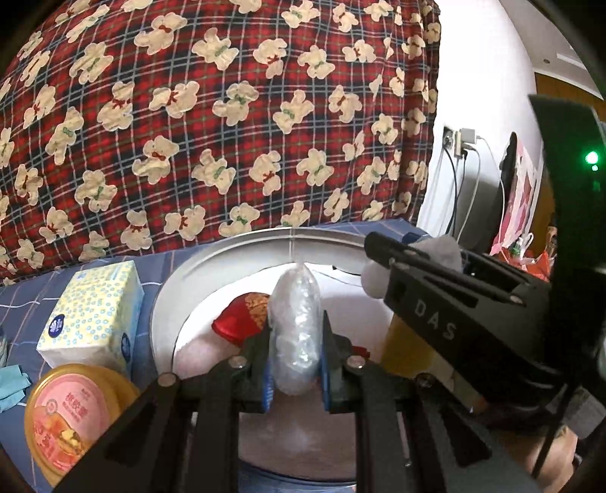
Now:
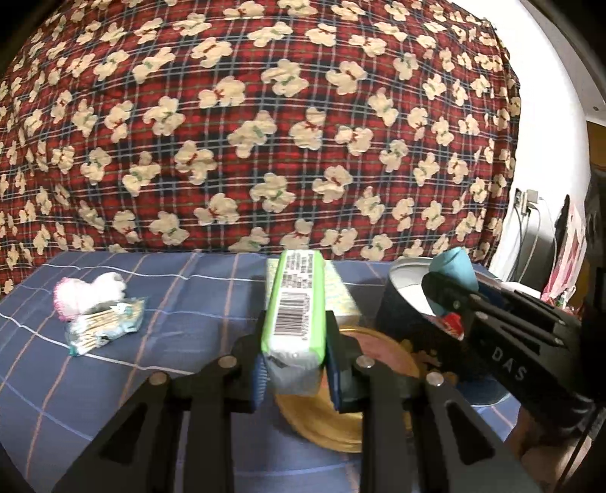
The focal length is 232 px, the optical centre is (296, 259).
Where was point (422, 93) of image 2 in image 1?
[280, 23]
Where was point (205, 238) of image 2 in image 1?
[56, 254]
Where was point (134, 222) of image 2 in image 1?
[7, 255]
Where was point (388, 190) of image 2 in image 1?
[237, 148]
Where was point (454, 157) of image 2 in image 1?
[338, 91]
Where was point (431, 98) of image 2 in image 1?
[294, 25]
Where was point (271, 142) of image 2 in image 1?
[81, 137]
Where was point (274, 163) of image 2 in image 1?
[88, 158]
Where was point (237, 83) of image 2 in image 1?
[49, 90]
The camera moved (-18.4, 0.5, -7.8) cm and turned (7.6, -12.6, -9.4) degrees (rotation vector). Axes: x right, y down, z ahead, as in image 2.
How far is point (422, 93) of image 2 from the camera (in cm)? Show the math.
In image 1: (280, 23)
Lens distortion: too large to triangulate
Estimated depth ~ 35.0 cm
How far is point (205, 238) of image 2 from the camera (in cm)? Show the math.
In image 1: (56, 254)
Lens distortion: too large to triangulate
Estimated depth ~ 39.9 cm
